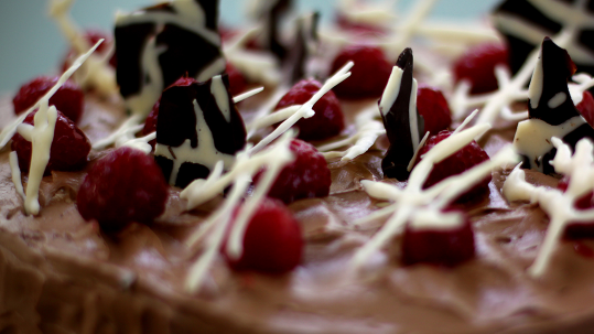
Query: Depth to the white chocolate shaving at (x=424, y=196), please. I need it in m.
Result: 0.207
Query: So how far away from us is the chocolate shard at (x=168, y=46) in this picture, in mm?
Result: 274
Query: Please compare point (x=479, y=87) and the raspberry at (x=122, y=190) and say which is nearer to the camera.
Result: raspberry at (x=122, y=190)
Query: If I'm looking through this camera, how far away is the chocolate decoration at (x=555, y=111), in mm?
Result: 242
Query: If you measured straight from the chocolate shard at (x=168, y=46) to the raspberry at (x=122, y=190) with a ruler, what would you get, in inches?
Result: 2.7
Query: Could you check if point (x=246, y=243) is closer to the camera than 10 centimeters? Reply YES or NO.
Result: NO
